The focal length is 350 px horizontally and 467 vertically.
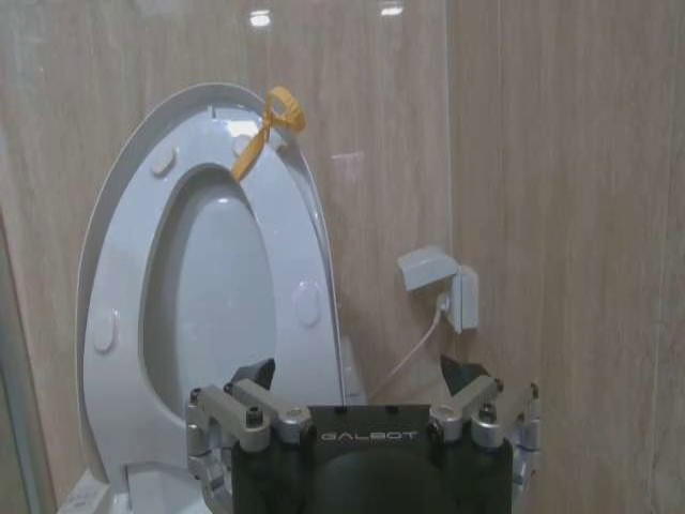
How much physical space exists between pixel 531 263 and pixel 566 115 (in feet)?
0.52

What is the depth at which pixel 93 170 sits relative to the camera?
785mm

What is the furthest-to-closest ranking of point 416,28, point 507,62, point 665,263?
point 416,28
point 507,62
point 665,263

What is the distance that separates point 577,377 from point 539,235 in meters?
0.14

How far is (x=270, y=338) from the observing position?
0.55 m

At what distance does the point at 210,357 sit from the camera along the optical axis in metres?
0.55

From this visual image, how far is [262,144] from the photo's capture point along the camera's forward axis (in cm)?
52.7

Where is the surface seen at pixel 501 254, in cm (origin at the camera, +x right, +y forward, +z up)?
(25.9, 57.7, 1.2)

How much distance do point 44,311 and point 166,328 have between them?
0.48 m

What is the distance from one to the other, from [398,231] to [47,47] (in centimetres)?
83.9

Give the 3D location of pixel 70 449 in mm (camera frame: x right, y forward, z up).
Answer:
(-642, 804, -323)

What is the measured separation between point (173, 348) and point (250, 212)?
20.1cm

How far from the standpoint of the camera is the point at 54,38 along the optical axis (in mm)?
761

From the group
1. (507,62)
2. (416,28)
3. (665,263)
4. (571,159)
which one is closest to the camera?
(665,263)

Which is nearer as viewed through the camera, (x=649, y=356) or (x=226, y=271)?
(x=649, y=356)

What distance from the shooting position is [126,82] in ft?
2.54

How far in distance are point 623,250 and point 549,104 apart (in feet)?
0.57

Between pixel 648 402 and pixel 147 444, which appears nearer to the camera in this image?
pixel 648 402

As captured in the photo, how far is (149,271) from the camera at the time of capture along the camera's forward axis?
52.5 cm

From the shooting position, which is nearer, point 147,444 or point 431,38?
point 147,444

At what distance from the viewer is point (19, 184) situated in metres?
0.78

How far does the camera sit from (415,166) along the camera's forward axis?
31.46 inches

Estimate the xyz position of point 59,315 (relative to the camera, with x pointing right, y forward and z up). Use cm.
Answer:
(-66.1, 79.6, -8.9)
